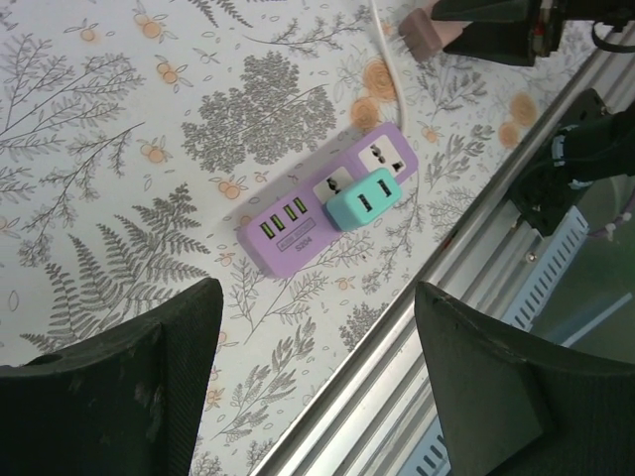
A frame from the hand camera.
- the spot at <460, 126> distance from lens: 39.1 cm
- lens-to-spot at <330, 205> distance: 27.2 cm
- depth reading for the teal adapter at <361, 198>: 25.6 cm
- the teal adapter at <361, 198> to the purple socket strip at <317, 212> dist: 4.5 cm
- the spot at <284, 320> depth from viewpoint: 30.5 cm
- the spot at <60, 163> camera depth: 25.7 cm
- depth to the spot at <72, 262>: 25.5 cm
- the purple socket strip at <317, 212> rearward offset from the spot at <184, 295>: 16.6 cm
